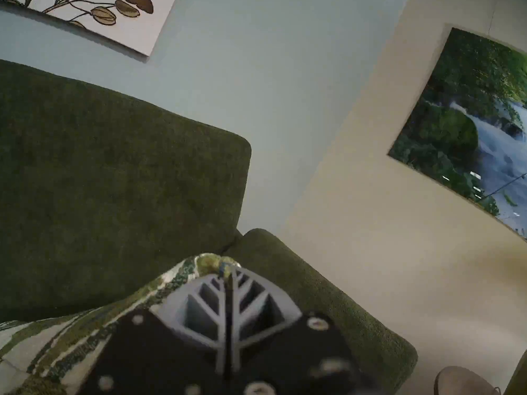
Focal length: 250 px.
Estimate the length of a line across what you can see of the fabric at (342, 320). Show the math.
True span ≈ 45.5 cm
Edges: (243, 236), (408, 376)
Apparent span = √((408 − 243)² + (376 − 236)²) = 216 px
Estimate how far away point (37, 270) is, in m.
0.413
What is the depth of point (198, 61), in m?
0.843
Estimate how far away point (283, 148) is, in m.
1.327
